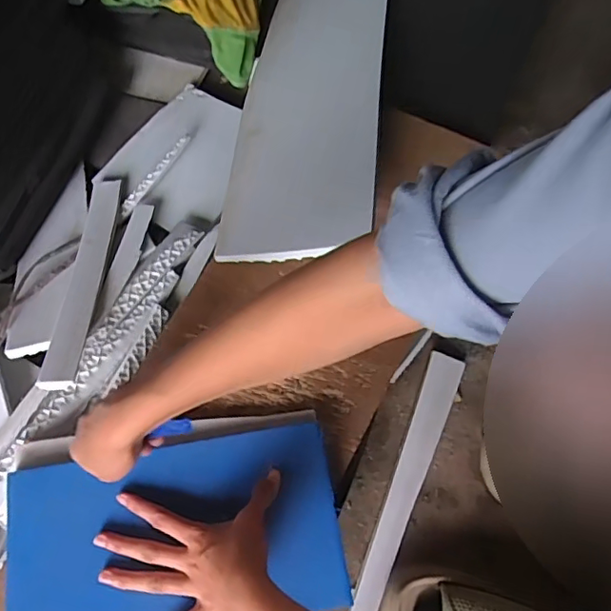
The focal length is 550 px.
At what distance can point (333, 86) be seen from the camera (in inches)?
27.53

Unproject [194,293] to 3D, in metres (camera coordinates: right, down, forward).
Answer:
(-0.118, -0.013, 0.568)

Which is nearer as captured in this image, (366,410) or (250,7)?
(366,410)

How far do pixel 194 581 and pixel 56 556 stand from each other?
123mm

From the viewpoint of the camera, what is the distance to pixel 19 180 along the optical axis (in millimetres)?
614

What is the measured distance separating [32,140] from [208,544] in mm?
499

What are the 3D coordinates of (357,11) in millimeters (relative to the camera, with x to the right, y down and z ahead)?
(69, -401, 741)

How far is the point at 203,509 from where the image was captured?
48.8cm

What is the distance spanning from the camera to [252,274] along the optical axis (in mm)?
568

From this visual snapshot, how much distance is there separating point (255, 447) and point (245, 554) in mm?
108

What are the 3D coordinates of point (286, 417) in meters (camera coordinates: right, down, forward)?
(-0.019, 0.105, 0.521)

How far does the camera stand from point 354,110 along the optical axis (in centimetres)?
69.3

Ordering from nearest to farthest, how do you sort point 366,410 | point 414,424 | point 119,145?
point 366,410
point 414,424
point 119,145

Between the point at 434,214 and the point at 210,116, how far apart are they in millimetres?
523

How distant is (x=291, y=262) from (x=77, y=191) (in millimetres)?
314

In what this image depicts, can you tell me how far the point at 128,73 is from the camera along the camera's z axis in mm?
745

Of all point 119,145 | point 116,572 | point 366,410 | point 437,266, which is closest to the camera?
point 437,266

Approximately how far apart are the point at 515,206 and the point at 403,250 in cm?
5.5

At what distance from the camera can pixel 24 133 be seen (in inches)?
24.23

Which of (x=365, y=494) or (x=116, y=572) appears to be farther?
(x=365, y=494)

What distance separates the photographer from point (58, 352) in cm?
52.0

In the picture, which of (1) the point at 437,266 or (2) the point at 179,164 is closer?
(1) the point at 437,266

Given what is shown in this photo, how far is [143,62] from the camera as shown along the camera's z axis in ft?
2.47
